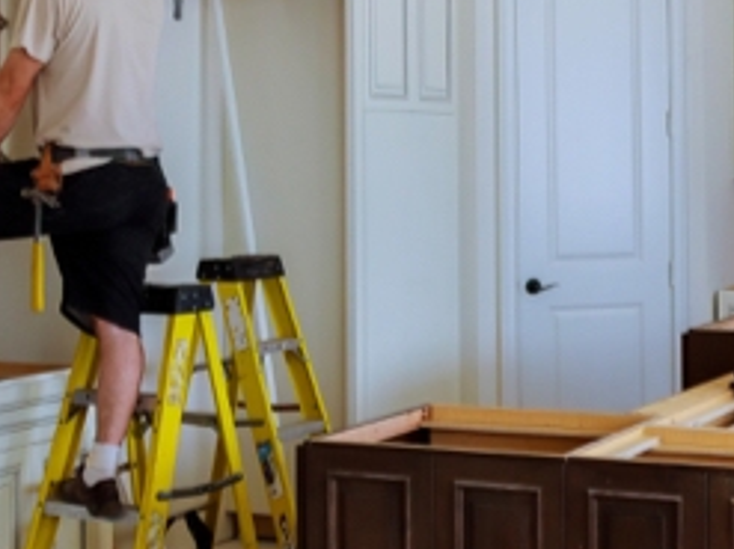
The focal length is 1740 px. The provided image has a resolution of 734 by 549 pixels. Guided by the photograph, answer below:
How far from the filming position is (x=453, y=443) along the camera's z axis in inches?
154

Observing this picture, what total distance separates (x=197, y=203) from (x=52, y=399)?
5.09ft

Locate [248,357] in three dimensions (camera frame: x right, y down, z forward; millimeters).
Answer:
(-320, 226, 4757)

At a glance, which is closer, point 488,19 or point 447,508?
point 447,508

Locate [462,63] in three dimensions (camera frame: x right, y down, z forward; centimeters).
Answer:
(37, -81, 665)

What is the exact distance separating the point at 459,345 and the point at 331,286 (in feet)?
2.21

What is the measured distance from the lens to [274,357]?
641 cm

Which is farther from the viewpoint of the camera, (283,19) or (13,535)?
(283,19)

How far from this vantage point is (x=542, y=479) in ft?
10.6

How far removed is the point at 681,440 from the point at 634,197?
3.49 meters

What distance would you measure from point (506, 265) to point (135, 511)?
2693 millimetres

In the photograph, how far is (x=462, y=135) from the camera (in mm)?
6669

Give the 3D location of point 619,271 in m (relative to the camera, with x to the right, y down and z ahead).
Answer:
(1.02, -0.01, 6.97)

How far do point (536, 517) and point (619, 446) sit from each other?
288 mm

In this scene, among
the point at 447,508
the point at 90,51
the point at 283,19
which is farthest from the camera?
the point at 283,19

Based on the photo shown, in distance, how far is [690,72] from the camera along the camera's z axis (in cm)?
708

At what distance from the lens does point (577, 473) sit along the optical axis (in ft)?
10.5

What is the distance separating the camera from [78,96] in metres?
4.27

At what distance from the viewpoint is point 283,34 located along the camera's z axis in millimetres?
6326

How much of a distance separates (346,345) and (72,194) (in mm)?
2114

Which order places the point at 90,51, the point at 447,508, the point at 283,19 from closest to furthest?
the point at 447,508 < the point at 90,51 < the point at 283,19

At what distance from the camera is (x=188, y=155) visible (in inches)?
243

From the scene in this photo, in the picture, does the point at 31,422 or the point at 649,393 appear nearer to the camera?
the point at 31,422
